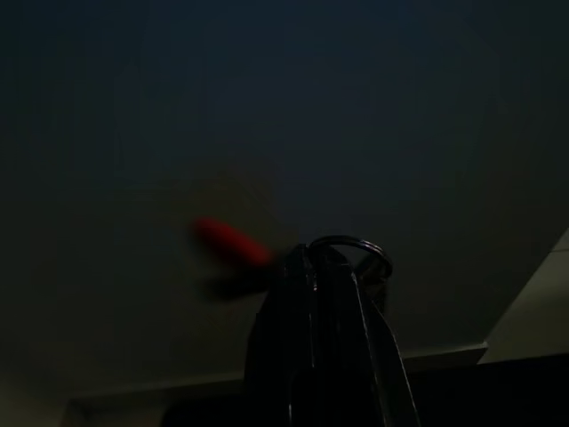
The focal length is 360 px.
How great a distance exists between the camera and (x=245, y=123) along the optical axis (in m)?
0.361

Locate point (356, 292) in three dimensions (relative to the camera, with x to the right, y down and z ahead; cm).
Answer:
(1.6, 1.8, 8.3)

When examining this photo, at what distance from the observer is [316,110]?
360 millimetres

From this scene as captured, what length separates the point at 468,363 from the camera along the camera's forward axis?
2.805ft

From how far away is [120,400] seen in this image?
807 mm

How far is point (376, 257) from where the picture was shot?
10.6cm

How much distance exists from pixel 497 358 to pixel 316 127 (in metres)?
0.823

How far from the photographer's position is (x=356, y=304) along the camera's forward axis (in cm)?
7.9

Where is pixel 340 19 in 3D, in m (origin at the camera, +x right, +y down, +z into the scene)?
(0.047, -0.168, 0.303)

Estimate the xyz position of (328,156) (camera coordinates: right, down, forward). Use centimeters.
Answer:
(4.9, -6.6, 40.1)

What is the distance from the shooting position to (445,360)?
2.750 feet

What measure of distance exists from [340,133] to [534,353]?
85.2 cm

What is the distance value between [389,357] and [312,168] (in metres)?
0.349

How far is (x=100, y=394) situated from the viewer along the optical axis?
2.606 feet

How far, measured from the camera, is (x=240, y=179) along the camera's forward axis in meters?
0.410
